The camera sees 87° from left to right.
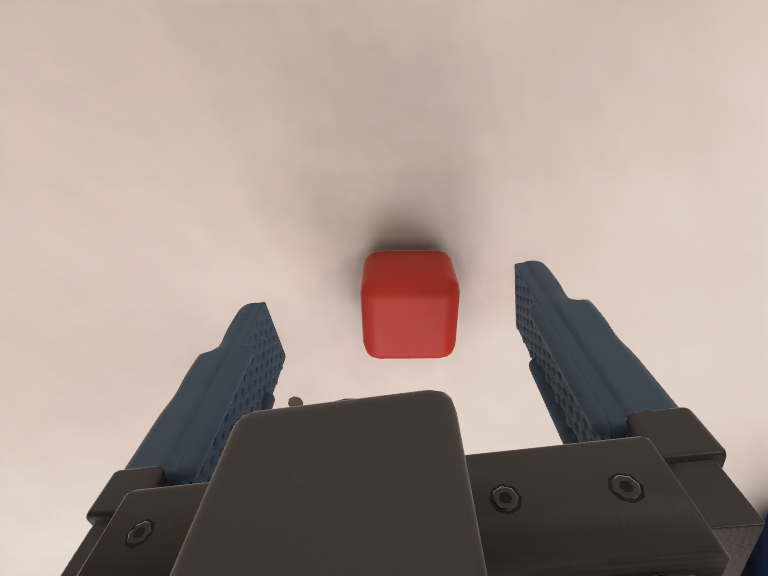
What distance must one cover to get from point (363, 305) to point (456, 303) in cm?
4.1

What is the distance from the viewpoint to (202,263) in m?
0.208

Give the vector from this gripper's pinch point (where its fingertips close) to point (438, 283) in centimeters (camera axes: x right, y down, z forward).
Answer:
(2.0, -1.2, 1.2)

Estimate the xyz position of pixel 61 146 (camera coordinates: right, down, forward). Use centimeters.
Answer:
(-14.4, -6.3, 17.9)

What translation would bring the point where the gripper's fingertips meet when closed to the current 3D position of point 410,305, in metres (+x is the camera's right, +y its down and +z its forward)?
(0.008, -0.002, 0.014)

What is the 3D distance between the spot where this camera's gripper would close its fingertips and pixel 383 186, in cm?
6.4

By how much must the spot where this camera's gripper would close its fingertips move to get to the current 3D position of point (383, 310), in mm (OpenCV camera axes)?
(-3, 0, 15)

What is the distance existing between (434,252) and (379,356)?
2.20 inches

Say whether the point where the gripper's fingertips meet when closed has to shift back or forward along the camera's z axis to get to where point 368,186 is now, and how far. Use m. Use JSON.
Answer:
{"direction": "forward", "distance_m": 0.029}

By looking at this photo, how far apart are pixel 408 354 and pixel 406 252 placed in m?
0.048

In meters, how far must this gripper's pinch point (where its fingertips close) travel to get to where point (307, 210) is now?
0.071

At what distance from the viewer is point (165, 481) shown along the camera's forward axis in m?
0.091

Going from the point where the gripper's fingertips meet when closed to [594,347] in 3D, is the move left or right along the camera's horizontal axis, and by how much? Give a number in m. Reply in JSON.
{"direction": "right", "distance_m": 0.049}

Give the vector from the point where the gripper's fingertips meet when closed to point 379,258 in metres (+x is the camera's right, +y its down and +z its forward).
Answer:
(-0.005, -0.024, 0.030)

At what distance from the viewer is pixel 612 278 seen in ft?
0.687

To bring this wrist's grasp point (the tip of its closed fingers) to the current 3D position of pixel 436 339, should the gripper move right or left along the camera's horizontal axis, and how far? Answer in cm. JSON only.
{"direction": "right", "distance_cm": 2.0}

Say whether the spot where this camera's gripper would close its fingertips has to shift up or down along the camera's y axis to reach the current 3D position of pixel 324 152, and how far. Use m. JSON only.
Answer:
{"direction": "up", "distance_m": 0.070}

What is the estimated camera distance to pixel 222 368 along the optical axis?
0.122m

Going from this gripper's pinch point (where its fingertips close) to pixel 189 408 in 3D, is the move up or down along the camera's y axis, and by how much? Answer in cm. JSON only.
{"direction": "down", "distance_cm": 2.2}

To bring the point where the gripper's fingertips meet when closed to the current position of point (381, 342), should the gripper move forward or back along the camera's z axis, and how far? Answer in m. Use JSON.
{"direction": "forward", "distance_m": 0.024}
